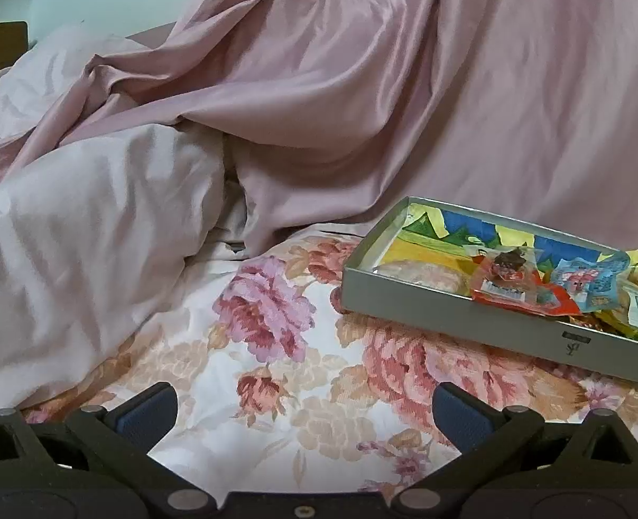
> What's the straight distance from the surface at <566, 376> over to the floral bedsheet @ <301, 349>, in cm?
About 23.3 centimeters apart.
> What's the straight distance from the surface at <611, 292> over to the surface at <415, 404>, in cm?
About 18.6 centimeters apart.
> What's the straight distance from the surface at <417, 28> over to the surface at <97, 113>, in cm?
About 42.2 centimeters apart.
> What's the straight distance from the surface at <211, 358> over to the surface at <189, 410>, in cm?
About 5.6 centimeters apart.
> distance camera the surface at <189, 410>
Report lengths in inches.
About 11.3 inches.
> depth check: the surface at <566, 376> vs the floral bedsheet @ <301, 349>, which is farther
It's the floral bedsheet @ <301, 349>.
